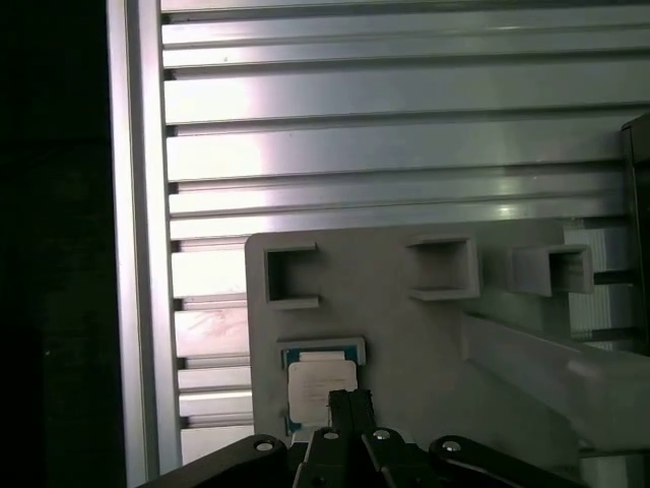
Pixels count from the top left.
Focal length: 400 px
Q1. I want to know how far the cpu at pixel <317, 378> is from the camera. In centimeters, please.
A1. 25.2 centimeters

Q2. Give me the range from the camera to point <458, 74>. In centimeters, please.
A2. 28.2 centimeters

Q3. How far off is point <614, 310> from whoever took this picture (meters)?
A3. 0.280 meters

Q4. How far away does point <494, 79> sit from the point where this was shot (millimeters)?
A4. 282 millimeters

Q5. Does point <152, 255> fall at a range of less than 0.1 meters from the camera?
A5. no

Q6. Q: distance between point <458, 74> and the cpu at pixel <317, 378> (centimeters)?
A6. 22.9 centimeters

